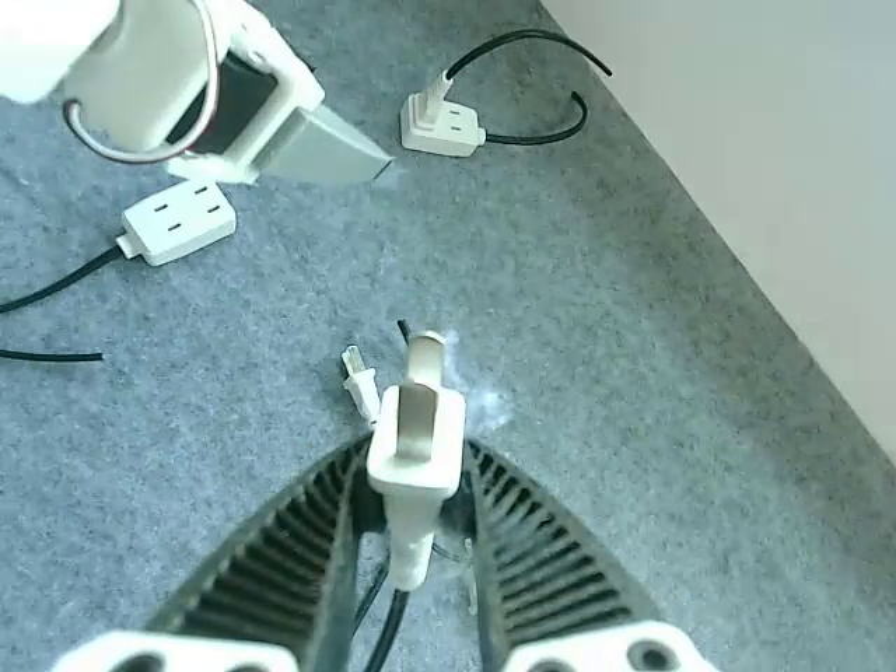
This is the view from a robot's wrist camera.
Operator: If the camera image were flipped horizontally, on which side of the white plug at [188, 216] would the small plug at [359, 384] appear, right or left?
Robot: Left.
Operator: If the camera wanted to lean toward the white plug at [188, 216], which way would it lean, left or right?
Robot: Left.
